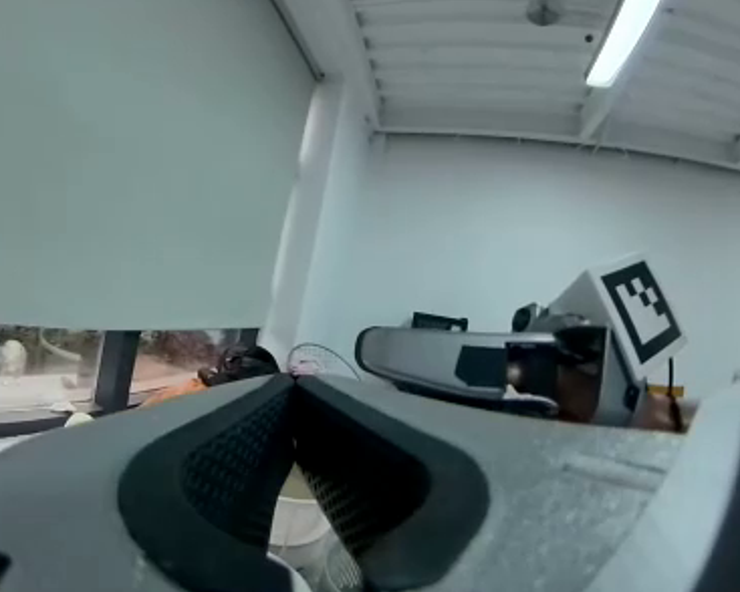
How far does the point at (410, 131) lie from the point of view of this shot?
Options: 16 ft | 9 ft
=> 9 ft
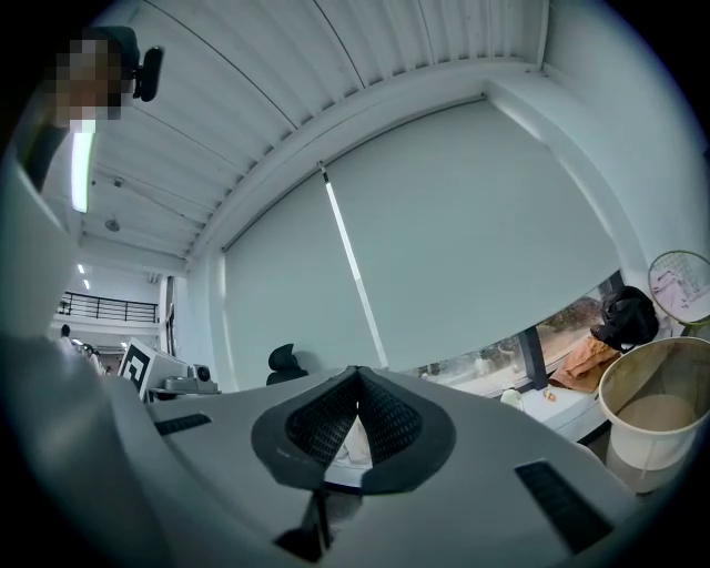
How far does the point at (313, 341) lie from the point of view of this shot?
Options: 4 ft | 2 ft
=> 4 ft
